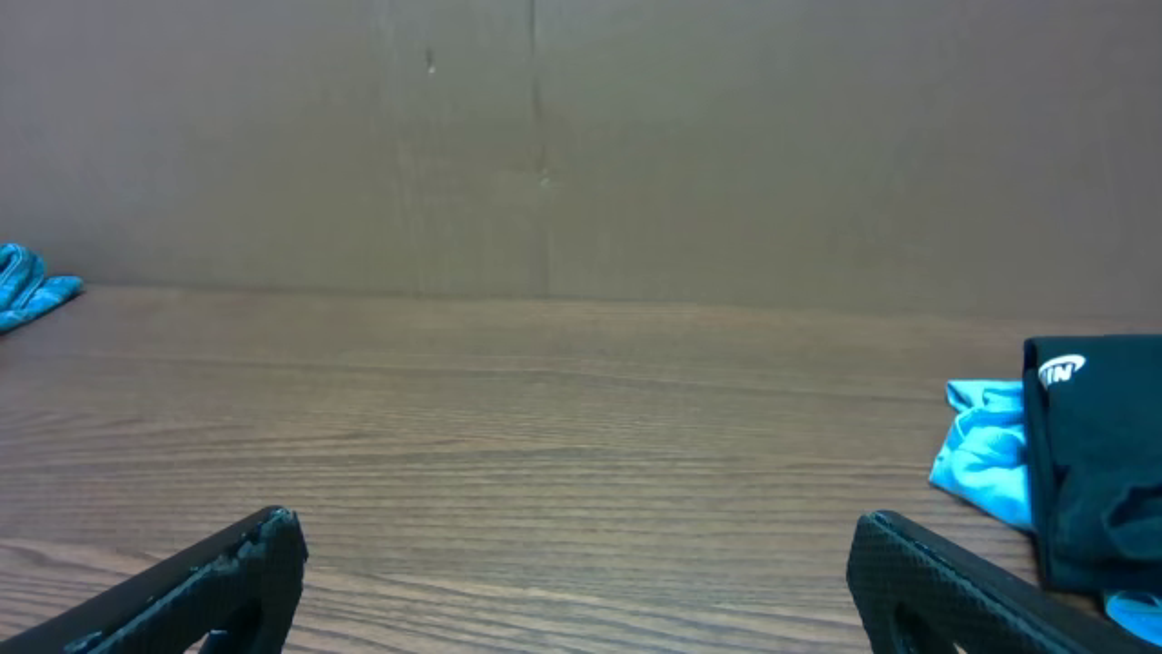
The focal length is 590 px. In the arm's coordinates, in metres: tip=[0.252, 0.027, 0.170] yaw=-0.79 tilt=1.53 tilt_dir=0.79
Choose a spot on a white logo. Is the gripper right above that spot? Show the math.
White logo: pixel (1059, 369)
Going straight down, the gripper lands: below the image
Offset right in the image ≈ 0.287 m
Offset up in the image ≈ 0.236 m
Image right, in the arm's axes = (cos(yaw), sin(yaw)) = (cos(-0.79), sin(-0.79)) = (0.704, -0.710)
Image up, in the arm's axes = (-sin(yaw), cos(yaw)) = (0.710, 0.704)
Move = offset right · image right + offset up · image up = 0.287 · (0.704, -0.710) + 0.236 · (0.710, 0.704) = (0.370, -0.038) m
Target = tip + move = (0.252, 0.027) + (0.370, -0.038) = (0.622, -0.011) m
Distance to move = √(0.370² + (-0.038)²) = 0.372 m
Lined up (within 0.02 m)? 0.372 ≥ 0.02, so no
